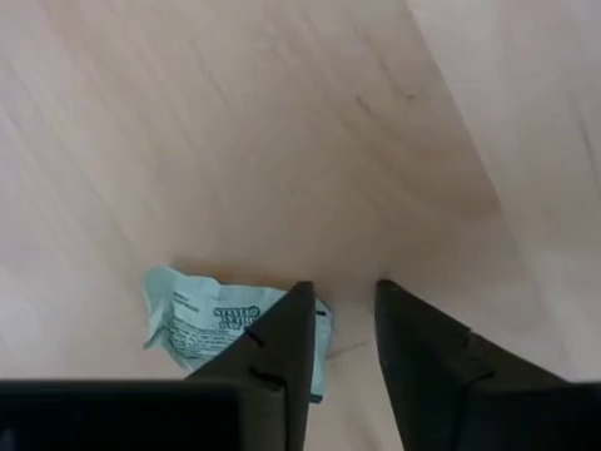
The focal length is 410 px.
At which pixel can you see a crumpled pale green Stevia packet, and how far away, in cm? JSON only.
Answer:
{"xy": [208, 323], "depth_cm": 12.1}

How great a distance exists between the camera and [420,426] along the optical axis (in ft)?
0.243

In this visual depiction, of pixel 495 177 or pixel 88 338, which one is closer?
pixel 495 177

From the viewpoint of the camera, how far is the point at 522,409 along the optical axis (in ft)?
0.147

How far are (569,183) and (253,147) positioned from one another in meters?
0.076

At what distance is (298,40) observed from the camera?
9.4 cm

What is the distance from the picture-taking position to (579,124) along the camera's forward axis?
0.289 ft

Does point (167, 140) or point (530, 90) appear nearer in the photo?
point (530, 90)

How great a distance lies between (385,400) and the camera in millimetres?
124

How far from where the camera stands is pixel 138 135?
0.111 meters

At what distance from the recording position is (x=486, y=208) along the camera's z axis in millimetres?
98

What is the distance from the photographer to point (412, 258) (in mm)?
107

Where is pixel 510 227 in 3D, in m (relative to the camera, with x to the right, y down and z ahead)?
(0.051, 0.000, 0.099)

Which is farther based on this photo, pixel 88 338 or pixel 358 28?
pixel 88 338

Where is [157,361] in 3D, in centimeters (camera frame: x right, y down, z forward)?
(-4.9, 4.6, 13.7)

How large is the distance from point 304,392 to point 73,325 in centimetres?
10.0

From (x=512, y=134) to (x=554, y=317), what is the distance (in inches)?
1.95

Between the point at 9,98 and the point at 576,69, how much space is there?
0.474 feet
